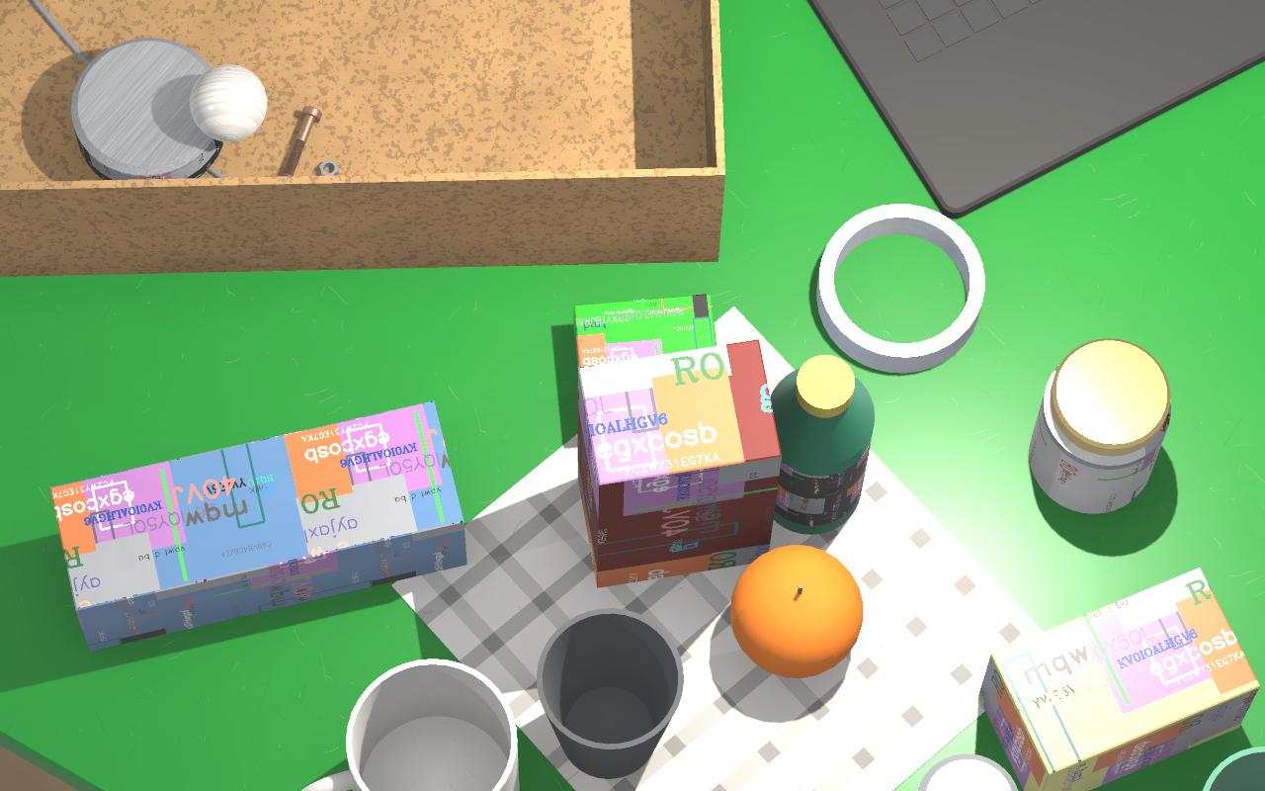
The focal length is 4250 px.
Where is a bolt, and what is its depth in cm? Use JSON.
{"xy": [301, 137], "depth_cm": 240.2}
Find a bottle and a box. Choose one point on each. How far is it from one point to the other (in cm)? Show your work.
Bottle: at (821, 444), depth ≈ 221.9 cm
Box: at (1119, 687), depth ≈ 222.2 cm
Offset in the image plane ≈ 20.1 cm
Depth offset = 222.2 - 221.9 = 0.3 cm
Straight-line distance = √(offset in the image plane² + depth offset²) = √(20.1² + 0.3²) = 20.1 cm
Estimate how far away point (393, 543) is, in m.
2.261
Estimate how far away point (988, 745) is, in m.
2.292
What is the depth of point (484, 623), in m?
2.312
